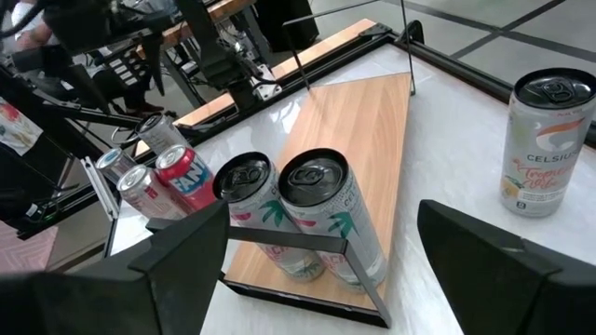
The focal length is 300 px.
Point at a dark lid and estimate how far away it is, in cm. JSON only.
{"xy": [313, 176], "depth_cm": 22.0}
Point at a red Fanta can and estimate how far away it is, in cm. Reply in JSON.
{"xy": [182, 170], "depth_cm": 48.4}
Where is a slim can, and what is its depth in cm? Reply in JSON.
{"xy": [553, 101], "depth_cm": 24.2}
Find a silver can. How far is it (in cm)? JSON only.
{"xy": [321, 195], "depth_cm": 20.5}
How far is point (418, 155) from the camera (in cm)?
45.4
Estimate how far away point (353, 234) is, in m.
0.23
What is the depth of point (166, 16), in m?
0.36
